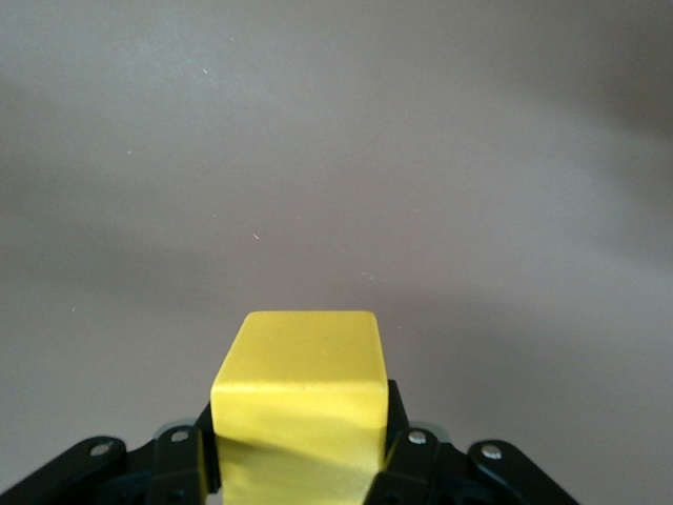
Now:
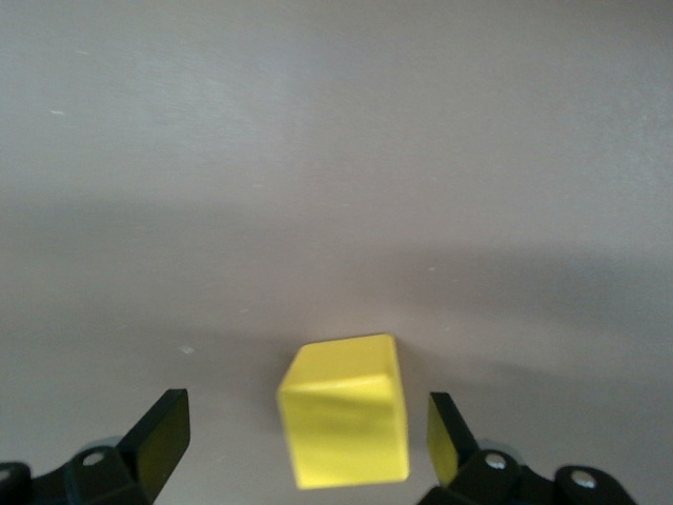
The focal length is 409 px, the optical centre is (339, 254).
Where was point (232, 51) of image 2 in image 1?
[322, 59]
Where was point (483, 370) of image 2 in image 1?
[430, 274]
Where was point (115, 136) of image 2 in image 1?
[235, 93]
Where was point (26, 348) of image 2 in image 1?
[136, 221]
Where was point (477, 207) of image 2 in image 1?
[444, 178]
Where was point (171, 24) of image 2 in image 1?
[288, 34]
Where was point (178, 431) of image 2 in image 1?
on the gripper
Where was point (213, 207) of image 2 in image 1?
[290, 149]
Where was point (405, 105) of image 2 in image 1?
[415, 113]
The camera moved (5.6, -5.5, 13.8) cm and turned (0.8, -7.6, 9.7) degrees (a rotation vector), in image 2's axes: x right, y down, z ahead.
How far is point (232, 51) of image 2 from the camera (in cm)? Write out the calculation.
In image 1: (322, 59)
Lens distortion: small
With the camera's turn undone = (322, 59) rotated by (-0.8, 7.6, -9.7) degrees = (344, 67)
Parallax in x = 344 - 232 = 112 px
Pixels from centre = 344 - 339 = 5 px
Depth = (focal length * move right - pixels from centre * move ahead) / parallax = (409 * 5.6 - 5 * 13.8) / 112 = (2290.4 - 69) / 112 = 2221.4 / 112 = 19.8 cm
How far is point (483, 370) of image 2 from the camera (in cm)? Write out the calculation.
In image 1: (430, 274)
Lens distortion: small
With the camera's turn undone = (430, 274) rotated by (-0.8, 7.6, -9.7) degrees = (492, 260)
Parallax in y = 260 - 370 = -110 px
Pixels from centre = 260 - 254 = 6 px
Depth = (focal length * move down - pixels from centre * move ahead) / parallax = (409 * (-5.5) - 6 * 13.8) / (-110) = (-2249.5 - 82.8) / (-110) = -2332.3 / (-110) = 21.2 cm
